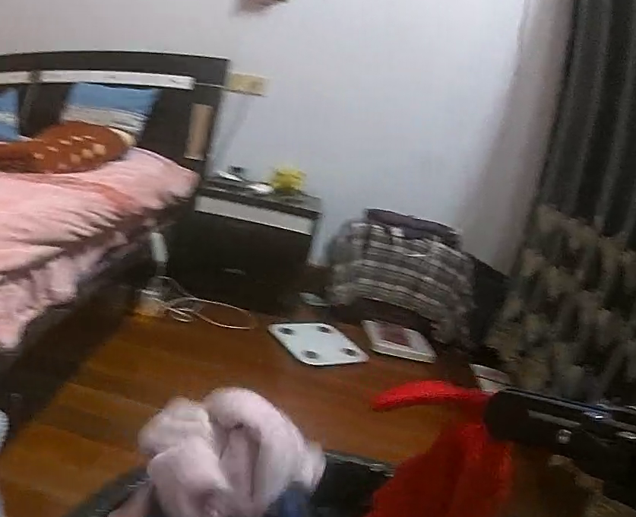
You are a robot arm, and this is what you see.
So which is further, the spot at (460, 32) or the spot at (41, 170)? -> spot at (460, 32)
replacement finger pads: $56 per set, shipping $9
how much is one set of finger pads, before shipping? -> $56 per set
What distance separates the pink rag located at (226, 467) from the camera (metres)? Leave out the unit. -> 0.10
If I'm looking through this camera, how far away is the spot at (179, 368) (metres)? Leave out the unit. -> 1.34
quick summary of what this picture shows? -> A bedroom with a pink-covered bed, a dark nightstand, a white scale on a wood floor and patterned curtains, with laundry-like fabric and a gripper in the foreground.
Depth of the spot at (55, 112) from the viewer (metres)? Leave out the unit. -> 1.91
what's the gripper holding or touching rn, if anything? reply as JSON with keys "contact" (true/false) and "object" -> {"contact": true, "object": "red cloth"}
